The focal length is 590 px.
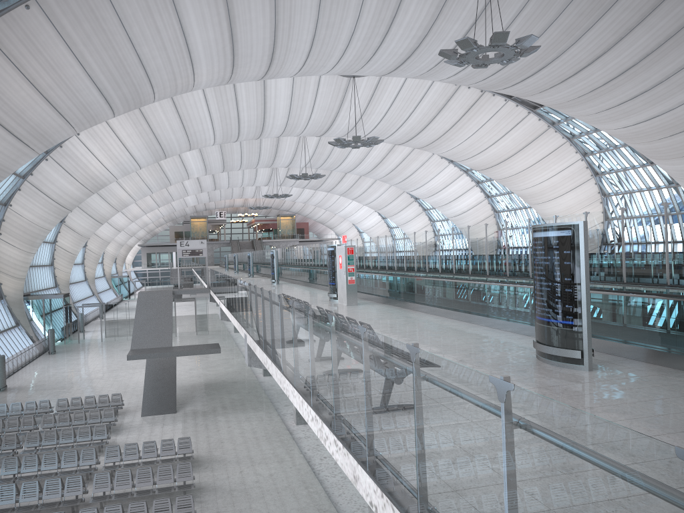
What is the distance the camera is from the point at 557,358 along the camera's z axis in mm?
7749

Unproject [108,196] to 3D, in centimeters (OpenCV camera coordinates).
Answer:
(-2352, -609, 5968)

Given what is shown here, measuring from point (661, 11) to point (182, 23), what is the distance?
22.7 meters

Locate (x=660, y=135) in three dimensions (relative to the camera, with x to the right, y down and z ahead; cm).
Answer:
(1975, -746, 3667)

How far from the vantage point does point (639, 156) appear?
149 feet

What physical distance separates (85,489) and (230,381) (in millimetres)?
15314

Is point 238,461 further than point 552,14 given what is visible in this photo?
No

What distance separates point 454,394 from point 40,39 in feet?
81.7

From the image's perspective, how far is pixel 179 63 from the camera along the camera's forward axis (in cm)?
2727

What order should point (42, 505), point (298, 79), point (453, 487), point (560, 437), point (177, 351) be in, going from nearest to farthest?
1. point (560, 437)
2. point (453, 487)
3. point (42, 505)
4. point (177, 351)
5. point (298, 79)

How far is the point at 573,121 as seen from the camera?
46179mm

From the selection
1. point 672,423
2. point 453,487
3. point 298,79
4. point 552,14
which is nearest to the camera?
point 453,487

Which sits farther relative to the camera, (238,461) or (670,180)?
(670,180)

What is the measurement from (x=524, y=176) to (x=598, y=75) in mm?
20702

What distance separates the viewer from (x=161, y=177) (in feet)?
203

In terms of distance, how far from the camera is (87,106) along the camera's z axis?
2703cm

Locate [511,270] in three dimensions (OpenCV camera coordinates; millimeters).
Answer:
(4003, 340, 14005)

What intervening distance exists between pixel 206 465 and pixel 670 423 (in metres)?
16.3

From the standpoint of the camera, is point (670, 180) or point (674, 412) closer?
point (674, 412)

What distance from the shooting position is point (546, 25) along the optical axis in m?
29.4

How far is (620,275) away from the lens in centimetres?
1050

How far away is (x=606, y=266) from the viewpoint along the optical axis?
35.5 feet

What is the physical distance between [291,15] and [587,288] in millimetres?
22661
